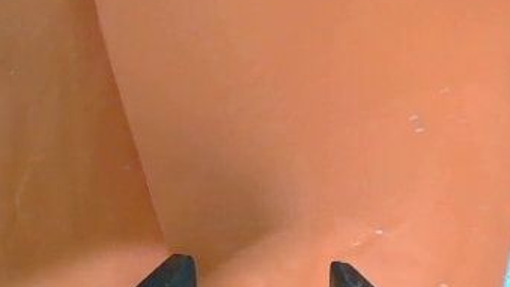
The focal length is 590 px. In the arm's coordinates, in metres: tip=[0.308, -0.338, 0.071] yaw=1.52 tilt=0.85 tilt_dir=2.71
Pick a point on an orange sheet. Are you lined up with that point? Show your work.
Orange sheet: at (330, 11)
Spot straight below the gripper: (204, 240)
Gap right in the picture ≈ 0.040 m
Gap up in the picture ≈ 0.075 m
Picture right, in the arm's axes = (cos(yaw), sin(yaw)) = (cos(1.52), sin(1.52)) = (0.051, 0.999)
Picture up, in the arm's axes = (-sin(yaw), cos(yaw)) = (-0.999, 0.051)
Move = gap right * picture right + gap up * picture up = 0.040 * (0.051, 0.999) + 0.075 * (-0.999, 0.051) = (-0.073, 0.044) m
Goal = tip + move = (0.308, -0.338) + (-0.073, 0.044) = (0.235, -0.294) m
Length of the move = sqrt((-0.073)^2 + 0.044^2) = 0.085 m
Lined up (within 0.02 m)? 0.085 >= 0.02, so no
